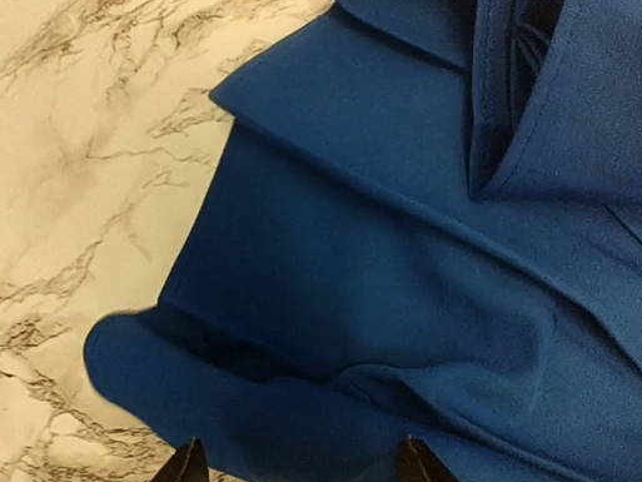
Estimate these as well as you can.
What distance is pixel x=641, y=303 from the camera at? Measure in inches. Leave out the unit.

5.2

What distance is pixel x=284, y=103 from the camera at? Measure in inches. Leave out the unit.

5.9

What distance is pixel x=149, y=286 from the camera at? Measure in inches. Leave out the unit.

6.4

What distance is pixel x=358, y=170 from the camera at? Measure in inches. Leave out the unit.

5.6

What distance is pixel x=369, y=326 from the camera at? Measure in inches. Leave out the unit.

5.6

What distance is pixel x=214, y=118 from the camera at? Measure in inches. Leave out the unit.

6.7

